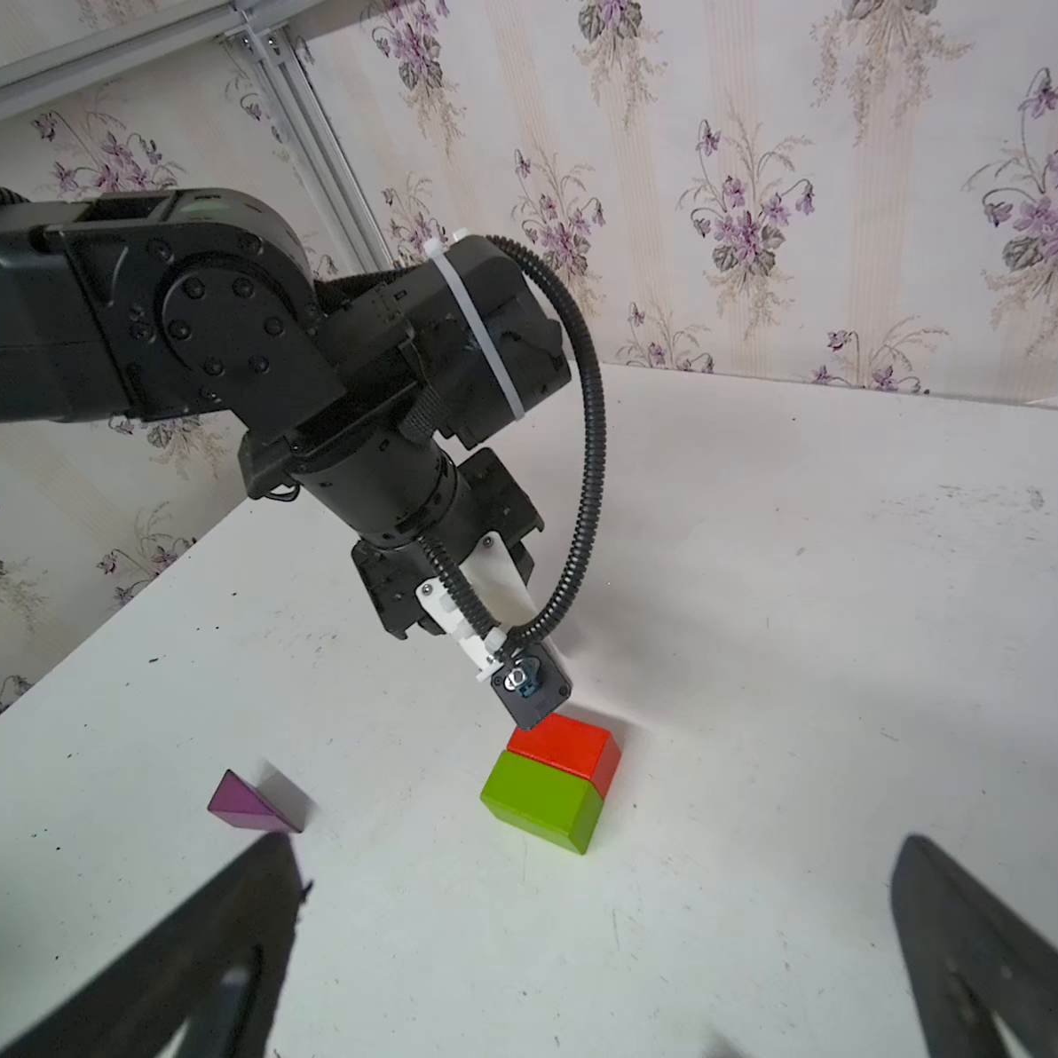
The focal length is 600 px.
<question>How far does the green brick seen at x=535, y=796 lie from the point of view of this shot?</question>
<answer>0.335 metres.</answer>
